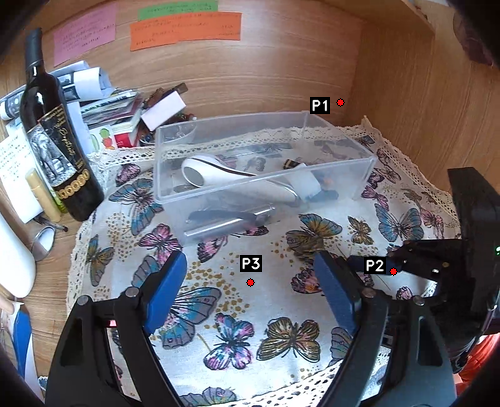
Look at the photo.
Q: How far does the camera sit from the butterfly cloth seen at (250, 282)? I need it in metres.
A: 0.167 m
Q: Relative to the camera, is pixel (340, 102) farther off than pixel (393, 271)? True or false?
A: true
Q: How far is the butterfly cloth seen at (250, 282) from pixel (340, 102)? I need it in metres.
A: 0.505 m
